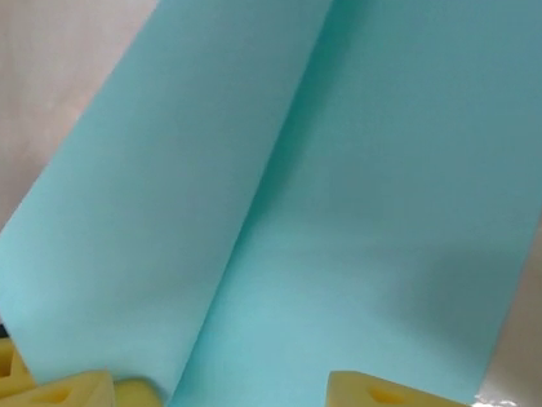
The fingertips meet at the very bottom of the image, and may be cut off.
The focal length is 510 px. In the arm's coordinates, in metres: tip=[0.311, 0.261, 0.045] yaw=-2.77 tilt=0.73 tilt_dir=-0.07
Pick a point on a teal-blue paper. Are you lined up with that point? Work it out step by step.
Teal-blue paper: at (382, 248)
Spot straight below the gripper: (315, 333)
Gap right in the image ≈ 0.015 m
Gap up in the image ≈ 0.023 m
Image right, in the arm's axes = (cos(yaw), sin(yaw)) = (cos(-2.77), sin(-2.77)) = (-0.932, -0.363)
Image up, in the arm's axes = (-sin(yaw), cos(yaw)) = (0.363, -0.932)
Move = gap right × image right + gap up × image up = 0.015 × (-0.932, -0.363) + 0.023 × (0.363, -0.932) = (-0.006, -0.027) m
Target = tip + move = (0.311, 0.261) + (-0.006, -0.027) = (0.305, 0.234) m
Distance to move = √((-0.006)² + (-0.027)²) = 0.028 m
Lined up (within 0.02 m)? 0.028 ≥ 0.02, so no
